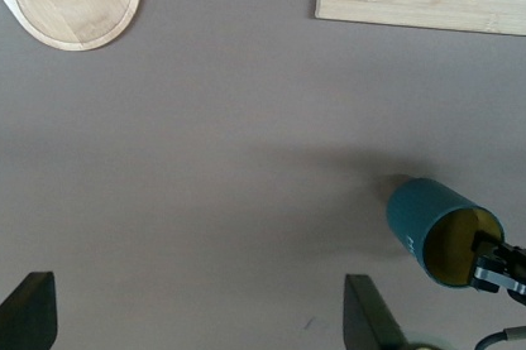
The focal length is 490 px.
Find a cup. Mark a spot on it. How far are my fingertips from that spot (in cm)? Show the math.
Where the fingertips would meet: at (199, 301), depth ≈ 16.4 cm
Cup: at (435, 221), depth ≈ 46.0 cm
Forward = object depth − fingertip depth = 46.0 − 16.4 = 29.6 cm
Right of the fingertips ≈ 20.4 cm
Down from the fingertips ≈ 3.7 cm
Distance = √(forward² + right² + down²) = √(29.6² + 20.4² + 3.7²) = 36.1 cm
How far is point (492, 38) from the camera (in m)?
0.531
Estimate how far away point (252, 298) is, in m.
0.579
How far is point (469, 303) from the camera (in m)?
0.592
